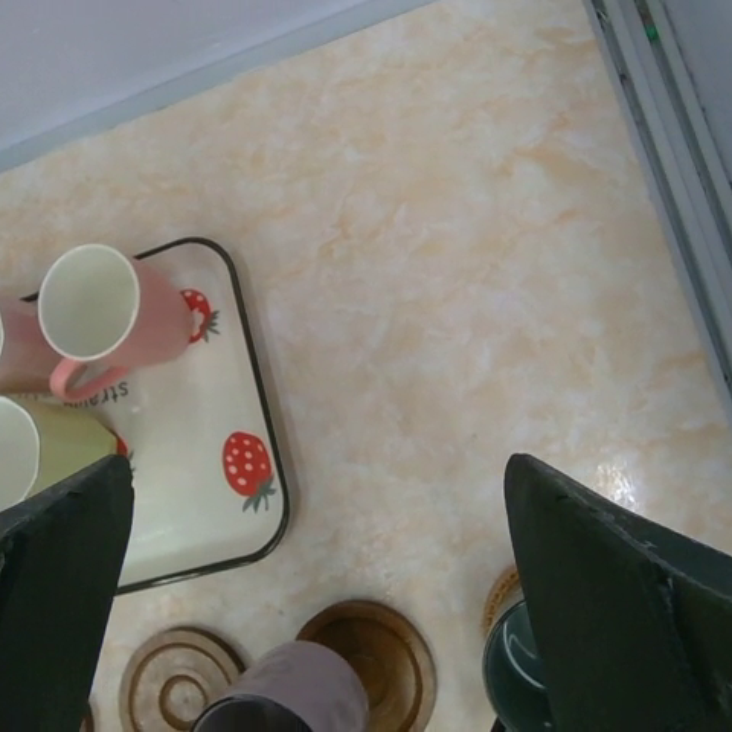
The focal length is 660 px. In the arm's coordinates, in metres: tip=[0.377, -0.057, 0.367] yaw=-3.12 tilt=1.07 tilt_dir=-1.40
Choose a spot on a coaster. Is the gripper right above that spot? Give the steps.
Coaster: at (360, 629)
Where the gripper would land: (452, 481)
Error right in the picture ≈ -0.069 m
Error up in the picture ≈ -0.107 m
Picture right, in the arm's axes = (cos(yaw), sin(yaw)) = (cos(-3.12), sin(-3.12)) = (-1.000, -0.022)
Picture up, in the arm's axes = (-sin(yaw), cos(yaw)) = (0.022, -1.000)
Move = error right × picture right + error up × picture up = -0.069 × (-1.000, -0.022) + (-0.107) × (0.022, -1.000) = (0.067, 0.109) m
New position = tip + move = (0.377, -0.057) + (0.067, 0.109) = (0.444, 0.052) m
Length of the move = √(0.067² + 0.109²) = 0.128 m
Lined up (within 0.02 m)? 0.128 ≥ 0.02, so no
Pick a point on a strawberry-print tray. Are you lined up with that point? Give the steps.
Strawberry-print tray: at (185, 412)
Where the gripper would land: (452, 481)
Error right in the picture ≈ -0.215 m
Error up in the picture ≈ 0.056 m
Picture right, in the arm's axes = (cos(yaw), sin(yaw)) = (cos(-3.12), sin(-3.12)) = (-1.000, -0.022)
Picture up, in the arm's axes = (-sin(yaw), cos(yaw)) = (0.022, -1.000)
Move = error right × picture right + error up × picture up = -0.215 × (-1.000, -0.022) + 0.056 × (0.022, -1.000) = (0.216, -0.051) m
New position = tip + move = (0.377, -0.057) + (0.216, -0.051) = (0.593, -0.108) m
Length of the move = √(0.216² + (-0.051)²) = 0.222 m
Lined up (within 0.02 m)? 0.222 ≥ 0.02, so no
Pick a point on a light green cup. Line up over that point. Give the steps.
Light green cup: at (23, 443)
Where the gripper would land: (452, 481)
Error right in the picture ≈ -0.282 m
Error up in the picture ≈ 0.024 m
Picture right, in the arm's axes = (cos(yaw), sin(yaw)) = (cos(-3.12), sin(-3.12)) = (-1.000, -0.022)
Picture up, in the arm's axes = (-sin(yaw), cos(yaw)) = (0.022, -1.000)
Move = error right × picture right + error up × picture up = -0.282 × (-1.000, -0.022) + 0.024 × (0.022, -1.000) = (0.283, -0.018) m
New position = tip + move = (0.377, -0.057) + (0.283, -0.018) = (0.660, -0.075) m
Length of the move = √(0.283² + (-0.018)²) = 0.284 m
Lined up before the move (within 0.02 m)? 0.284 ≥ 0.02, so no
